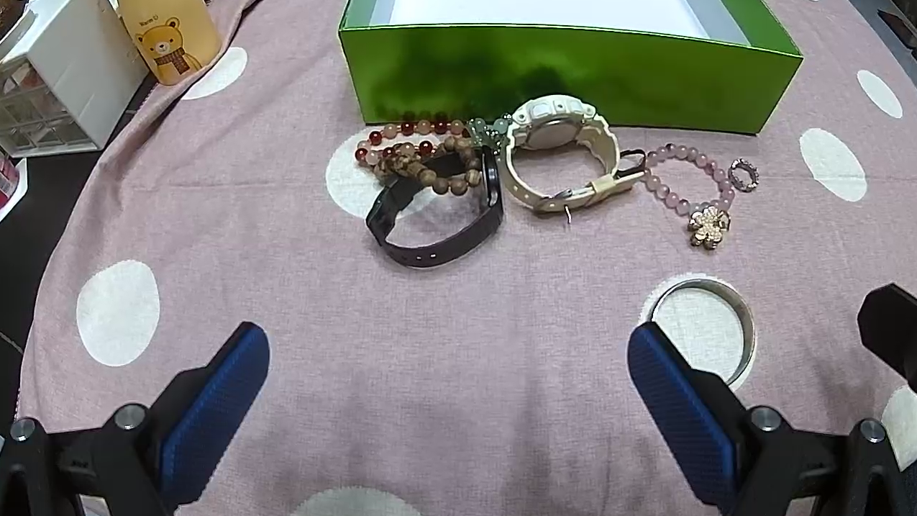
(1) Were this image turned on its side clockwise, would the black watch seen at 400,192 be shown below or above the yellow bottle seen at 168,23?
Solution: Below.
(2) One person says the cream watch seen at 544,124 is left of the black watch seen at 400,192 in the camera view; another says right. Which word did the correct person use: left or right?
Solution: Right.
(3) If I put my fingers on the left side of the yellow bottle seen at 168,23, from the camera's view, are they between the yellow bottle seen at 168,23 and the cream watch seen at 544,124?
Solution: No.
